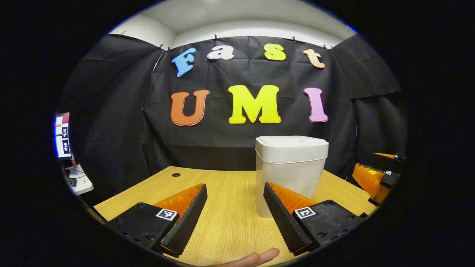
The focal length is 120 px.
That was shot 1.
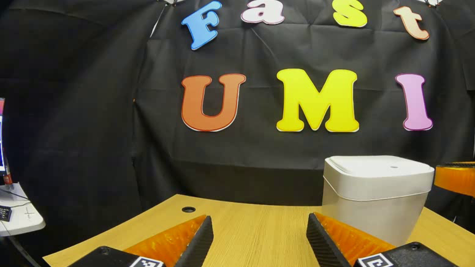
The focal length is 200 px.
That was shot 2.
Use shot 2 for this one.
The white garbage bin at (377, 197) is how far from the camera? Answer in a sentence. Measured from the camera, the white garbage bin at (377, 197) is 8.6 inches away.
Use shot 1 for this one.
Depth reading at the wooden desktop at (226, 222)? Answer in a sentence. The camera is separated from the wooden desktop at (226, 222) by 10.6 inches.
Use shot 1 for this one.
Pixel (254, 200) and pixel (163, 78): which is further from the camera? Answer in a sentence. Between pixel (254, 200) and pixel (163, 78), the one lying at greater depth is pixel (163, 78).
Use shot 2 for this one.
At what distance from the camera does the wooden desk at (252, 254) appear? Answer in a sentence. Seen from the camera, the wooden desk at (252, 254) lies at a depth of 15.0 inches.
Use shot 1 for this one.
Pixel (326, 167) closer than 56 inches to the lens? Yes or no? Yes.
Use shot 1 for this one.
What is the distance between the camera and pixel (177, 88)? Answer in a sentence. The camera depth at pixel (177, 88) is 28.6 inches.
